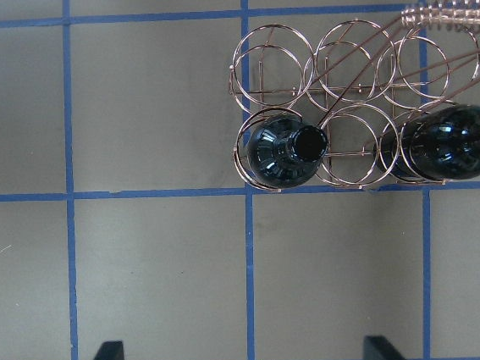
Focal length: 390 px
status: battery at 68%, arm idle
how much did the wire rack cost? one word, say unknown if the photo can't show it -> unknown
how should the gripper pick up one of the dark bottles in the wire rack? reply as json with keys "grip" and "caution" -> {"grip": "close gently around the neck and pull it straight out of its slot", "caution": "go slowly so it doesn't snag on the wire loops or drag the rack along"}
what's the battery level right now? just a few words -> it's at 68%
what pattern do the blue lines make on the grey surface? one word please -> grid
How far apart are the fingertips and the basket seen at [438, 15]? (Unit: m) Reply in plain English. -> Roughly 0.200 m.
